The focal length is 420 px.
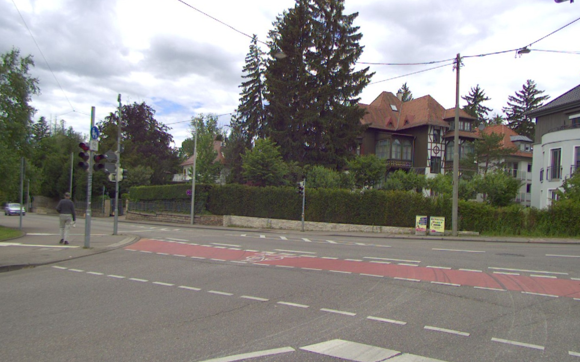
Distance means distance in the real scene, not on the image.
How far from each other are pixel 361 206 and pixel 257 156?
9.98 metres

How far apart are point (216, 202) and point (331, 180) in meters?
9.69

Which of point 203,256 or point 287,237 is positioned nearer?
point 203,256

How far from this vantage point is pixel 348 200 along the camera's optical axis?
28564 mm

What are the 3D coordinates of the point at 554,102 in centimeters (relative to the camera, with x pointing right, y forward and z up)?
(2256, 3803, 640)

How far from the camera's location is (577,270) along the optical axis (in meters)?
9.58

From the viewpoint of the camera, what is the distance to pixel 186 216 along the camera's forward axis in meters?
35.0

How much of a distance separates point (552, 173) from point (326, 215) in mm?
19249

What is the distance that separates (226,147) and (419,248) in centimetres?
5418

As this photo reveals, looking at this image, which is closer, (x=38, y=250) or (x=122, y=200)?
(x=38, y=250)

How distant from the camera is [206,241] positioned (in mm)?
14332

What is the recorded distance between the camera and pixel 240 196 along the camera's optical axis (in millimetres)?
32755

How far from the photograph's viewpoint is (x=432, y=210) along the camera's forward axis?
2647cm

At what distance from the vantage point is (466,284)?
7728 mm

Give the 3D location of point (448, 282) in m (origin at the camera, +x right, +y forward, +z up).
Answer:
(2.84, 7.75, -1.77)

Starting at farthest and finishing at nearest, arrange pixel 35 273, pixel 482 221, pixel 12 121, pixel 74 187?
pixel 74 187
pixel 482 221
pixel 12 121
pixel 35 273

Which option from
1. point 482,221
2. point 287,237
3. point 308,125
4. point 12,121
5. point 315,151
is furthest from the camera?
point 308,125

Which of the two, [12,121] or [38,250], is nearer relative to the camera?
[38,250]

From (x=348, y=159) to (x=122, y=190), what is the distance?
91.5 ft

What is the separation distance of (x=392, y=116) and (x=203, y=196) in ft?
109

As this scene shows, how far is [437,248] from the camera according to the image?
13698mm

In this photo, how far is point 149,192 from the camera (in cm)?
3906

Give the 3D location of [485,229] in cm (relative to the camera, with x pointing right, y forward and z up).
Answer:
(1138, 2538, -275)
